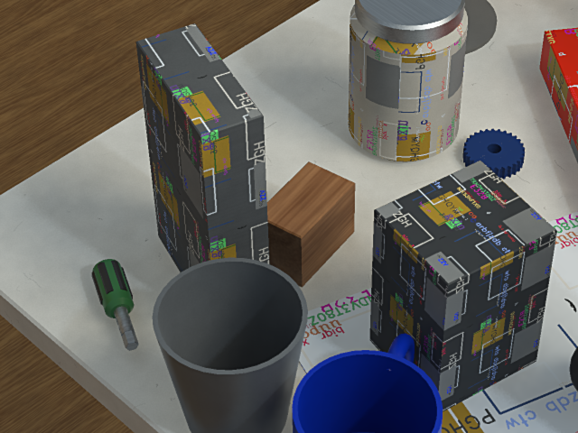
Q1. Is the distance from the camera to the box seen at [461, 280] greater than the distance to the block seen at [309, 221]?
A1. No

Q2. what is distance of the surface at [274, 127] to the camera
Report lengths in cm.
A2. 106.2

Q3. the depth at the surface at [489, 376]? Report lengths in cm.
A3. 87.7

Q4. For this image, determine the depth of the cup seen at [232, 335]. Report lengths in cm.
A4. 87.4

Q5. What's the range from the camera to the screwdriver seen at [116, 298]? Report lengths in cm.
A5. 91.8

